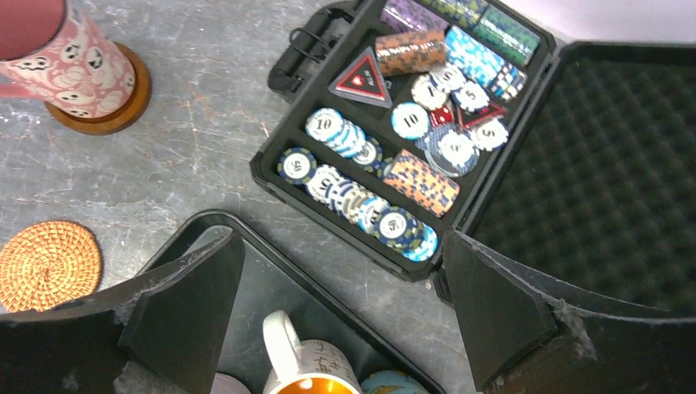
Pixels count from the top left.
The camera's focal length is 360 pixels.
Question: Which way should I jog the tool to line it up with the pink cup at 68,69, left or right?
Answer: left

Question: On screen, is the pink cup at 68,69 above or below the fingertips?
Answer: above

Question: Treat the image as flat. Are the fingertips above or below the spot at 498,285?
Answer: above

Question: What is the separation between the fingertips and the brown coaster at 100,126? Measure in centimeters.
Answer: about 36.2 cm

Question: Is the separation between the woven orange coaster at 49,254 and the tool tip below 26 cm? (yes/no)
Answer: no

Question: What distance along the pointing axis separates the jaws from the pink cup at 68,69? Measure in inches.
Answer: about 7.6 in

